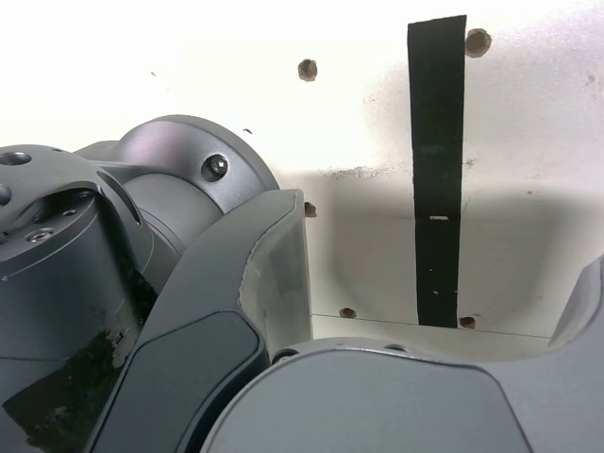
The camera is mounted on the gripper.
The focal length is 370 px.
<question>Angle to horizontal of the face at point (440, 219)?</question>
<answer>0°</answer>
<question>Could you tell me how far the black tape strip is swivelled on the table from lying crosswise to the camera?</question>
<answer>80°</answer>
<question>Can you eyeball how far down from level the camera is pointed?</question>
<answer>54°</answer>
